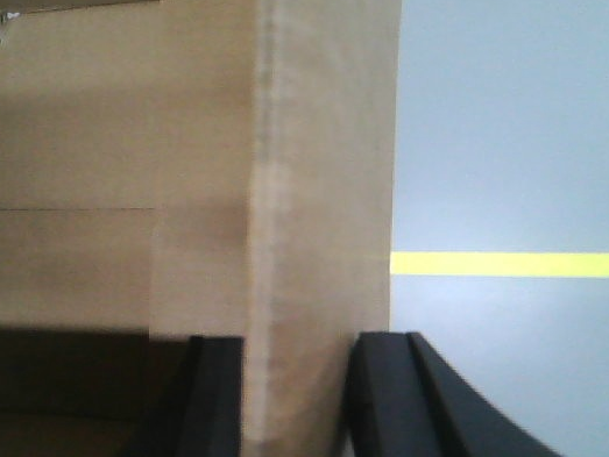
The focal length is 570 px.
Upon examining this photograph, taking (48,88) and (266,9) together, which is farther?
(48,88)

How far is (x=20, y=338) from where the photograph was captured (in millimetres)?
367

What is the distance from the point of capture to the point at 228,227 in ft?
1.116

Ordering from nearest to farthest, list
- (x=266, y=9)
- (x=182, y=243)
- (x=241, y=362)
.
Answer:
(x=266, y=9) → (x=241, y=362) → (x=182, y=243)

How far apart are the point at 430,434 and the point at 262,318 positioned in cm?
3.3

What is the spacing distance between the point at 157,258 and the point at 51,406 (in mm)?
113

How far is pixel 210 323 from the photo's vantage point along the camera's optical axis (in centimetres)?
33.6

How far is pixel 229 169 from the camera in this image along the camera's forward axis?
1.112 feet

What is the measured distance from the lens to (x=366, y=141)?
13.4 centimetres

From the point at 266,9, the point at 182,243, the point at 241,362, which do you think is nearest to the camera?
the point at 266,9

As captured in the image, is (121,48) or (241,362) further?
(121,48)

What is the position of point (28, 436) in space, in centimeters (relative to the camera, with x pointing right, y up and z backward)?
(-15.5, -11.7, -33.3)

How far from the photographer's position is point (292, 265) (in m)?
0.076

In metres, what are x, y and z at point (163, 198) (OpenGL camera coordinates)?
(-0.085, 0.018, -0.353)

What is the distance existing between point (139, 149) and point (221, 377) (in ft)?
0.946

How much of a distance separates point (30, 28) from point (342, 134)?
0.347m

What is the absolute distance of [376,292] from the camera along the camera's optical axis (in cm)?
17.7

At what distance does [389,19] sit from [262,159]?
4.64 inches

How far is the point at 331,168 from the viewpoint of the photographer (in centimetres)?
9.7

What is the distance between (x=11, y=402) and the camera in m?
0.367

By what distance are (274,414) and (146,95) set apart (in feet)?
1.040

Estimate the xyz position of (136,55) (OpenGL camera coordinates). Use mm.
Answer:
(-103, 107, -358)

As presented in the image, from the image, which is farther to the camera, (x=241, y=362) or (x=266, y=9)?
(x=241, y=362)
